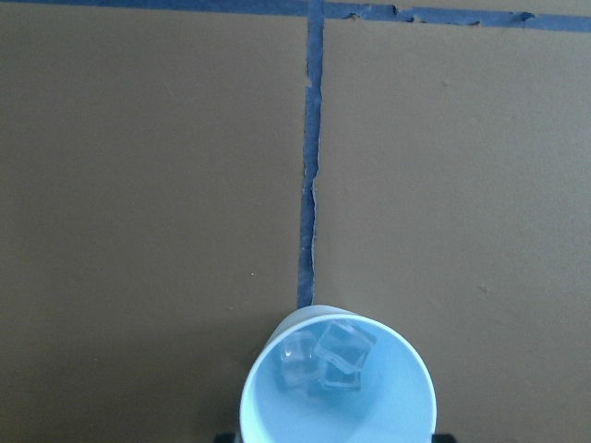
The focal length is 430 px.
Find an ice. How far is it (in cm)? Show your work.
Pixel: (343, 345)
Edge pixels: (323, 334), (365, 359)
Size in the image = √((365 - 323)² + (359 - 334)²) = 49 px
Real size ≈ 2.6 cm
Distance = focal length × real size / size in the image = 430 × 2.6 / 49 = 22.8 cm
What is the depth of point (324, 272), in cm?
25.1
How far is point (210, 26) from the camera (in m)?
0.25
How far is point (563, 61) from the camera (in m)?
0.26
